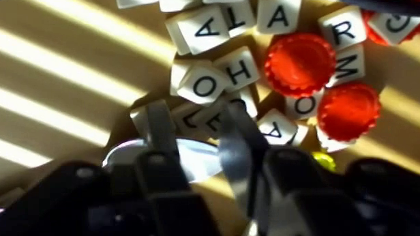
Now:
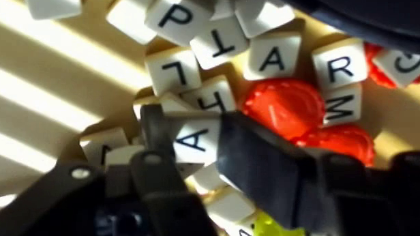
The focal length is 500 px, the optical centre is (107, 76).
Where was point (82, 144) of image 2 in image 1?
[132, 116]
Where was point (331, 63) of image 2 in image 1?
[335, 28]
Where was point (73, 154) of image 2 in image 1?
[124, 125]
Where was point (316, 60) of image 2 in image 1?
[323, 26]
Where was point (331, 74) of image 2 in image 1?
[336, 38]
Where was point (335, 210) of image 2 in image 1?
on the gripper
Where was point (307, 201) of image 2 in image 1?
on the gripper
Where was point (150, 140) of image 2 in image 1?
on the gripper
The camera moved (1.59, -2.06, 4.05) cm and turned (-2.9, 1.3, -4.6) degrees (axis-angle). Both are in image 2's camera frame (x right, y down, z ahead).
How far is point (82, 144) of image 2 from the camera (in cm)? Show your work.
In image 1: (132, 116)
Lens distortion: small
With the camera's turn undone = (132, 116) rotated by (2.9, -1.3, 4.6) degrees = (118, 92)
Disparity in y = 92 - 144 = -52 px
Pixels from centre = 92 - 76 = 16 px
Depth = (focal length * move down - pixels from centre * move ahead) / disparity = (500 * (-2.06) - 16 * 4.05) / (-52) = (-1030 - 64.8) / (-52) = -1094.8 / (-52) = 21.1 cm
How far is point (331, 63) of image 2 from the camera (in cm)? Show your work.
In image 1: (335, 28)
Lens distortion: small
With the camera's turn undone = (335, 28) rotated by (2.9, -1.3, 4.6) degrees = (327, 21)
Disparity in y = 21 - 63 = -42 px
Pixels from centre = 21 - 76 = -55 px
Depth = (focal length * move down - pixels from centre * move ahead) / disparity = (500 * (-2.06) - (-55) * 4.05) / (-42) = (-1030 - (-222.75)) / (-42) = -807.25 / (-42) = 19.2 cm
